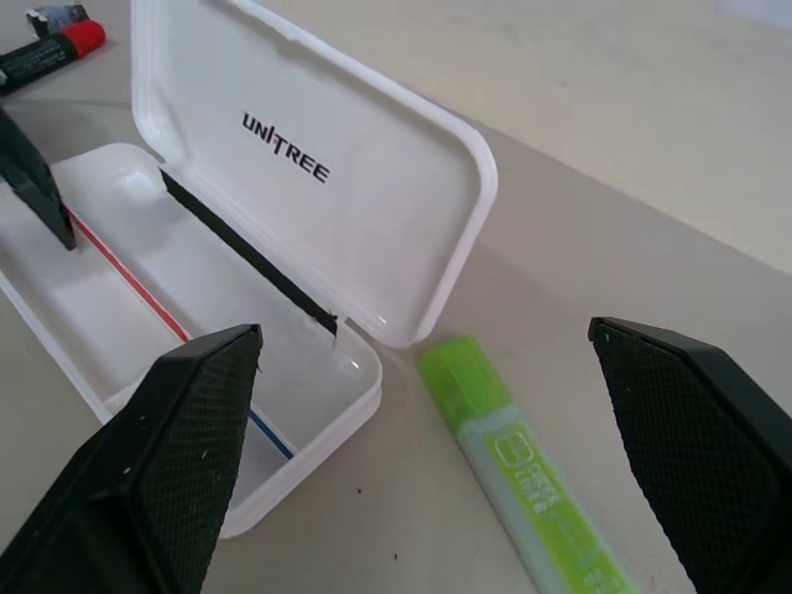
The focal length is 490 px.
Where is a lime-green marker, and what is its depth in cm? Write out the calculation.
Pixel: (527, 468)
Endpoints: (489, 500), (548, 462)
Apparent span = √((548 - 489)² + (500 - 462)²) = 70 px
True span ≈ 2.5 cm
Distance from the camera = focal length × true span / apparent span = 490 × 2.5 / 70 = 17.5 cm
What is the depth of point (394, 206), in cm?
17.1
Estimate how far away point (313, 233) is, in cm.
20.3
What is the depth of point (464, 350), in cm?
19.9
